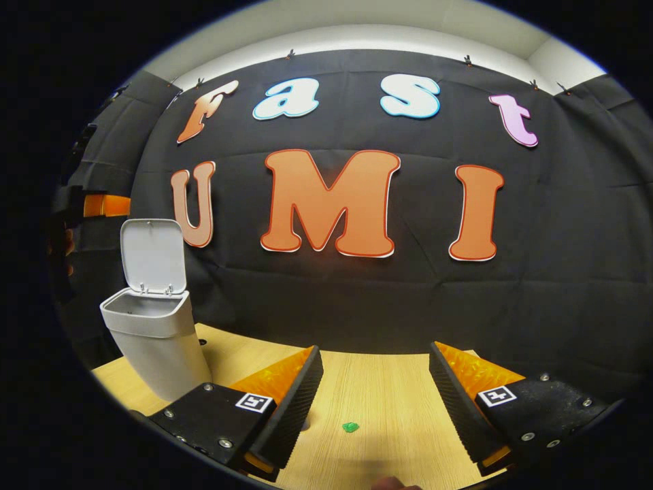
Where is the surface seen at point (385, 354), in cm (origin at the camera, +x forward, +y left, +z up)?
(57.1, -16.6, -38.0)

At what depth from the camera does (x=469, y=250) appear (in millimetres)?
472

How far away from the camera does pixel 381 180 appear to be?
0.495 metres

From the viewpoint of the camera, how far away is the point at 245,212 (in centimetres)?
58.4

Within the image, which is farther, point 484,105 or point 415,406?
point 484,105

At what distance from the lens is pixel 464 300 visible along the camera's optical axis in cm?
49.0

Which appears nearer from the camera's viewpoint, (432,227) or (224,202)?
(432,227)

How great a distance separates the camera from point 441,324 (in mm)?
513

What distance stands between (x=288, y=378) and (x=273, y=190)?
531 millimetres

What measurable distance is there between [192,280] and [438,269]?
0.782m

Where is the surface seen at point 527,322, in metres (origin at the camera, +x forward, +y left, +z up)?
(0.439, -0.641, -0.292)

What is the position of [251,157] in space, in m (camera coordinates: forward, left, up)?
(0.568, 0.231, 0.286)

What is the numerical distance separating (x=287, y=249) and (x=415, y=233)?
32.8 centimetres

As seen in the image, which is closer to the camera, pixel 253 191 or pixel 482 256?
pixel 482 256

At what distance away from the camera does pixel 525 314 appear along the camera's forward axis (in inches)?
17.38

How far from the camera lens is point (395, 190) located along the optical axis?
0.495 metres

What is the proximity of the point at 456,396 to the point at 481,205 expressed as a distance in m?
0.558

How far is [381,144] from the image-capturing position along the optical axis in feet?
1.623

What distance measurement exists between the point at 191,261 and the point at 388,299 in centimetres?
65.1

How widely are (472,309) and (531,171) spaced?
0.529 m

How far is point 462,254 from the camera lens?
47.7cm
